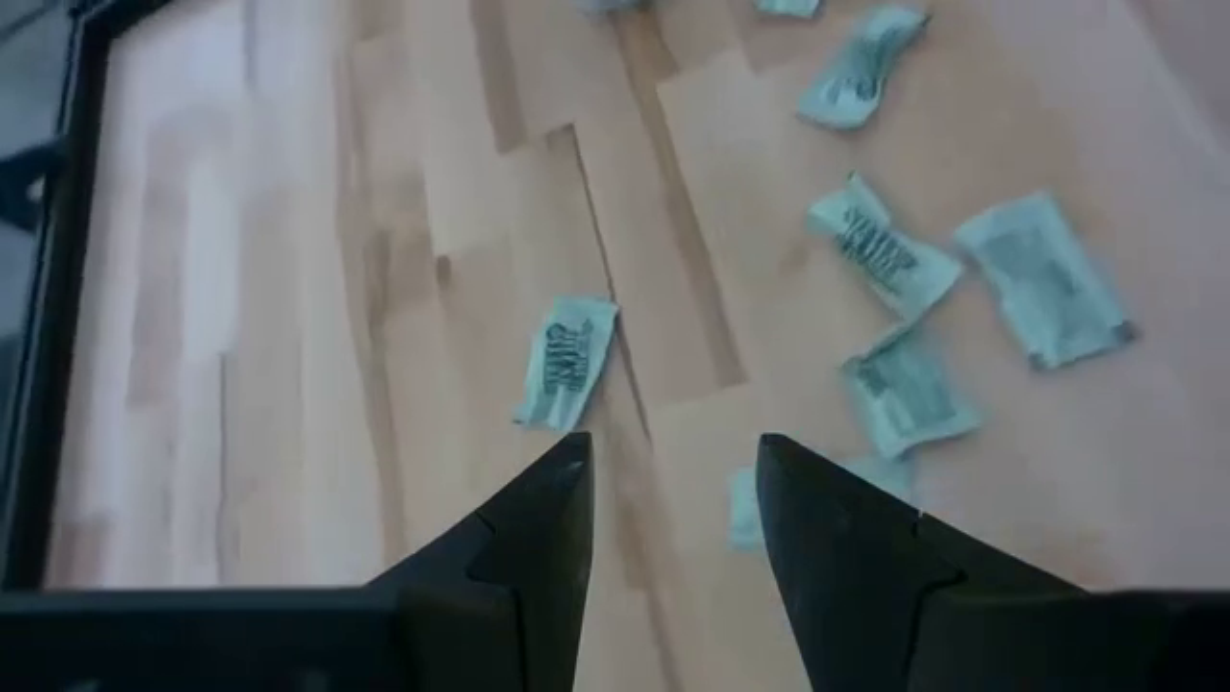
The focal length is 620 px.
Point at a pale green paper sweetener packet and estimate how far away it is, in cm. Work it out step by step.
Location: (911, 410)
Edges: (872, 350), (933, 442)
Span in the image = √((933 - 872)² + (442 - 350)²) = 110 px
Real span ≈ 3.7 cm
Depth = focal length × real span / span in the image = 620 × 3.7 / 110 = 20.9 cm
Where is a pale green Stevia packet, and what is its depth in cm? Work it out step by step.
Location: (911, 271)
Edges: (824, 197), (940, 299)
Span in the image = √((940 - 824)² + (299 - 197)²) = 154 px
Real span ≈ 5.9 cm
Depth = focal length × real span / span in the image = 620 × 5.9 / 154 = 23.8 cm
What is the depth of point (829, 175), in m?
0.253
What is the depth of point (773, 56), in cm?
27.9
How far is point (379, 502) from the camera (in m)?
0.284
